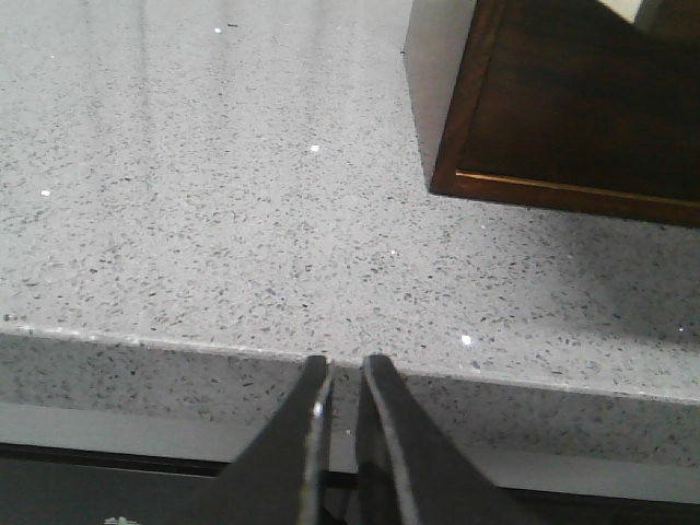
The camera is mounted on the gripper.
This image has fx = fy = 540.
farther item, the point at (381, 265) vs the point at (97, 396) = The point at (381, 265)
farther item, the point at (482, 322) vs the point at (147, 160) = The point at (147, 160)
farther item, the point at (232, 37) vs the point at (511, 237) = The point at (232, 37)
